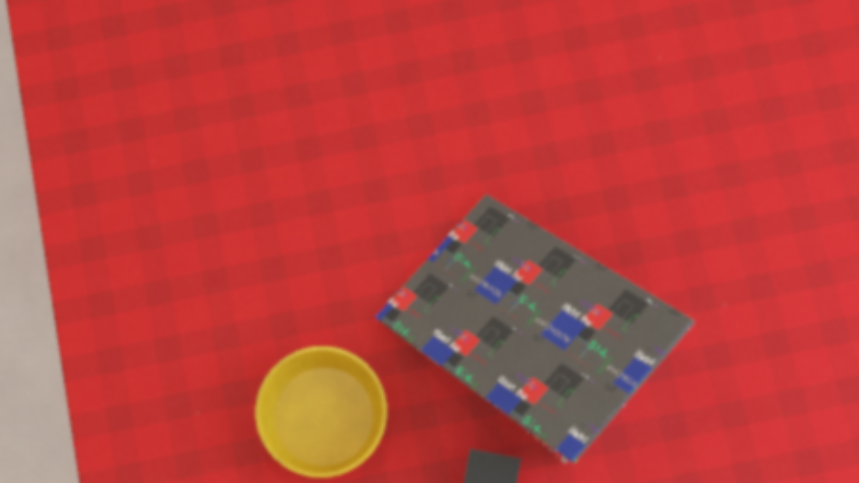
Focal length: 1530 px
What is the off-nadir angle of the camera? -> 15 degrees
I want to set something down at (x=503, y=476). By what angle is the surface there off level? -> 0 degrees
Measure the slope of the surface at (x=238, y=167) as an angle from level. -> 0 degrees
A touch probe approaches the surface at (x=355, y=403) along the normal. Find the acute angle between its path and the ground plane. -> 90 degrees
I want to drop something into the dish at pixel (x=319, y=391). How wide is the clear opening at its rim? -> 0.076 metres
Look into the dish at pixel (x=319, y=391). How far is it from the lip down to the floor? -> 0.023 metres
